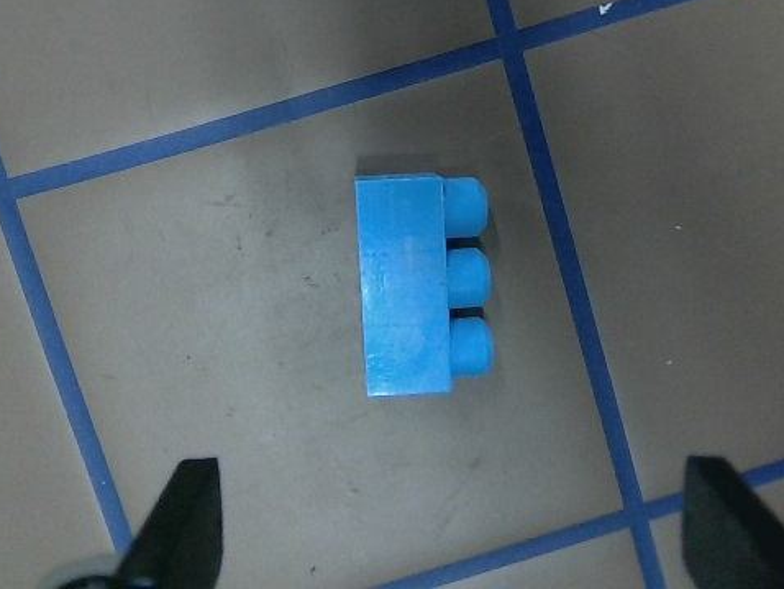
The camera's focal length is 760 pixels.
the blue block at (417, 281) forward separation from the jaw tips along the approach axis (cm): 16.8
